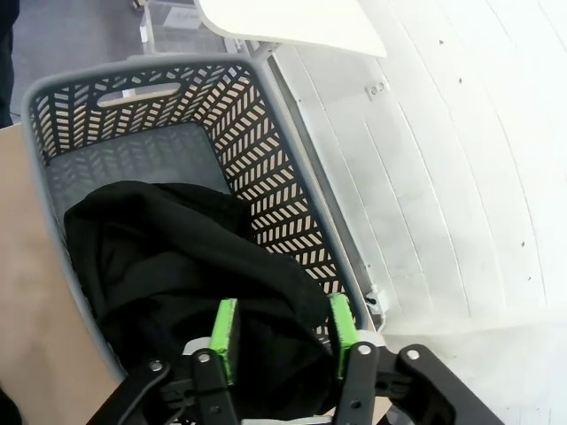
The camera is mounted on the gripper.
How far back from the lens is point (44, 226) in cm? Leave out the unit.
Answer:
25.0
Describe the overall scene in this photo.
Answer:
A grey plastic basket with slotted sides sits on a tan surface, with a bundle of black fabric inside it. A gripper with bright green pads reaches in from the bottom edge. A white panelled surface fills the right side, and part of a grey floor shows at the top left.
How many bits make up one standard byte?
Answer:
Eight bits
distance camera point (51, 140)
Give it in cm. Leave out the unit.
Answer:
23.4
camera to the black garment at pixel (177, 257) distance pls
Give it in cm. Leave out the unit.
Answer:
17.5
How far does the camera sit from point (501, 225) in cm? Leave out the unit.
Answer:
112.2
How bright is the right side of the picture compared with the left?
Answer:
Brighter, looking almost washed out
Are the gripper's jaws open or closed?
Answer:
The gripper is open, with a gap between its two jaws.
